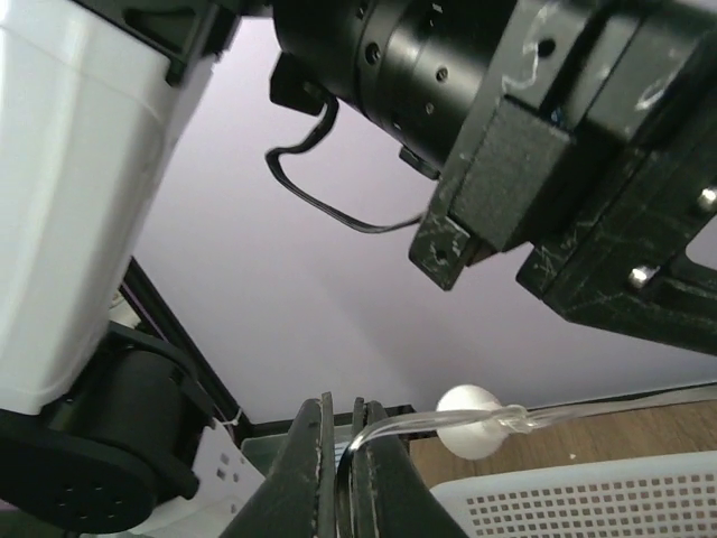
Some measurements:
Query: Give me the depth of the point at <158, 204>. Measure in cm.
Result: ~53.5 centimetres
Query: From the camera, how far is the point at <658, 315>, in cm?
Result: ~9.8 centimetres
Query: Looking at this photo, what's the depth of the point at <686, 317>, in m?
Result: ~0.096 metres
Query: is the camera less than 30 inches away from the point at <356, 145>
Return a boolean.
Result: true
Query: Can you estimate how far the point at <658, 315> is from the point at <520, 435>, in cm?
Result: ~54.1 centimetres
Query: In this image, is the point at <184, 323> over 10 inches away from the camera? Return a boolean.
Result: true
